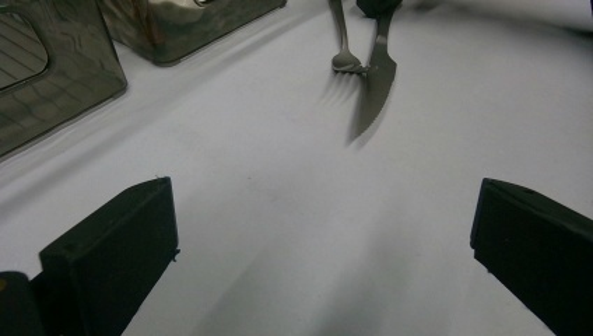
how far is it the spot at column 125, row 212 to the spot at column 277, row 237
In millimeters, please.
83 millimeters
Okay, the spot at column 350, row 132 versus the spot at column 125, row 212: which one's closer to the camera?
the spot at column 125, row 212
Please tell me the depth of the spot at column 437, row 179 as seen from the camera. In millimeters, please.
172 millimeters
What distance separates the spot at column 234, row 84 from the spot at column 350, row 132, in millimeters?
85 millimeters
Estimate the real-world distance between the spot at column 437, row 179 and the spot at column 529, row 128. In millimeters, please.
98 millimeters
